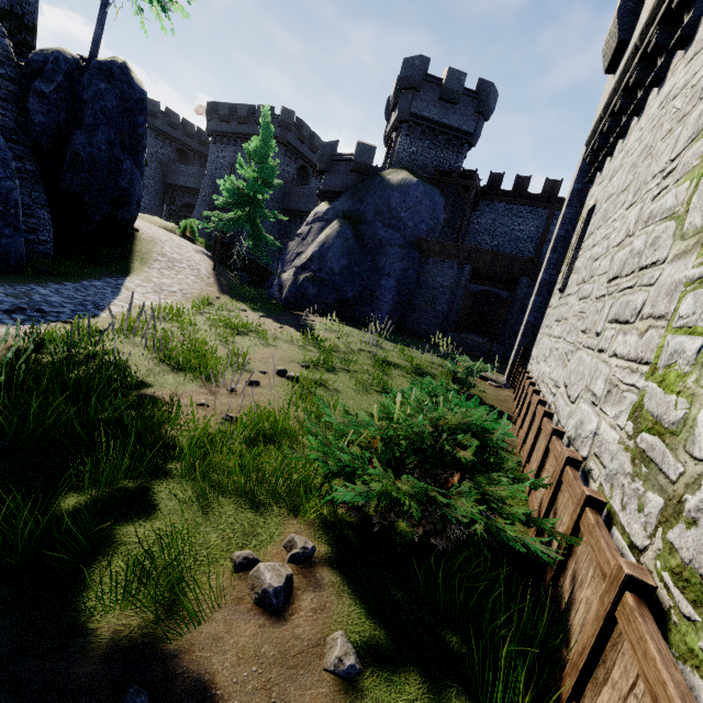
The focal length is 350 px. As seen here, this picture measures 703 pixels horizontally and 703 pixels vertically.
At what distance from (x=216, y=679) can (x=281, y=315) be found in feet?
51.3

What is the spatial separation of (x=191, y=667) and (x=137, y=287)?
14.6m

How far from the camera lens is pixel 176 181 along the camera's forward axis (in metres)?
46.6

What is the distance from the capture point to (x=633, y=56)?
7.39 meters

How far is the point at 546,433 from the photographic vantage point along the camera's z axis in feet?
17.2

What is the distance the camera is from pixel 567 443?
484cm

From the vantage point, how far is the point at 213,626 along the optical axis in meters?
2.31

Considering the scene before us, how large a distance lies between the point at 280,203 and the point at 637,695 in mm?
42070

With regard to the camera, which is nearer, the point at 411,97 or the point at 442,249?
the point at 442,249

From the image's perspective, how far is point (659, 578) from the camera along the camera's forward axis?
210 cm

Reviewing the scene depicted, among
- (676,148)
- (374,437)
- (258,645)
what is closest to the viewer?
(258,645)

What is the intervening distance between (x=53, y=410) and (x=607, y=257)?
8323 millimetres

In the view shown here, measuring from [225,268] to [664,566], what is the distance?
24.9 m

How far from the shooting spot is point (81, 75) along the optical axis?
1358 centimetres

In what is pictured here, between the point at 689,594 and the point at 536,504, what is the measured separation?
2.92 meters

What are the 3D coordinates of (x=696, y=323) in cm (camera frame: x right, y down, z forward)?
(255, -21, 260)

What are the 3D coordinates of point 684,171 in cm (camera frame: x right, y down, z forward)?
(368, -198, 388)

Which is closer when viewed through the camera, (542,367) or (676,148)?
(676,148)

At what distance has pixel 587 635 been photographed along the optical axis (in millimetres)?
2246

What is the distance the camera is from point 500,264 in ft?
65.1

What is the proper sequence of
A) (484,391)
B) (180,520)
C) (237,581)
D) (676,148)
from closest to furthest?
(237,581) → (180,520) → (676,148) → (484,391)

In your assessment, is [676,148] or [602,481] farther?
[676,148]

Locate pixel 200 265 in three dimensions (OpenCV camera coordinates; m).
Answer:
(-8.14, -4.65, 18.94)
